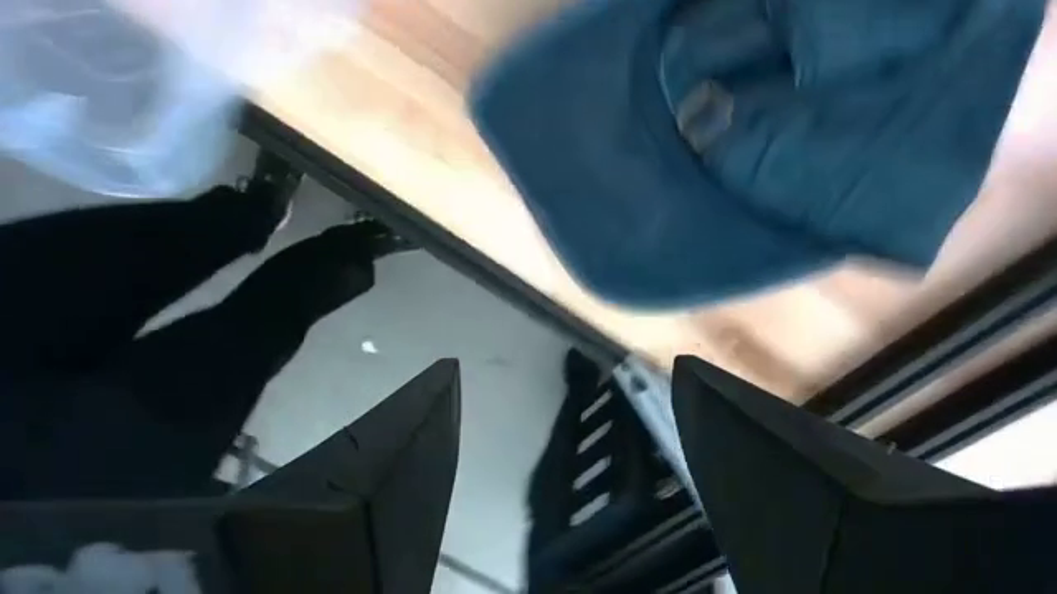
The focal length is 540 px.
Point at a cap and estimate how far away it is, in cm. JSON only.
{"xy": [777, 132], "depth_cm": 24.8}
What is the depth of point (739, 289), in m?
0.295
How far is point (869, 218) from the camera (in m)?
0.259
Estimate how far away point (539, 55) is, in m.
0.253
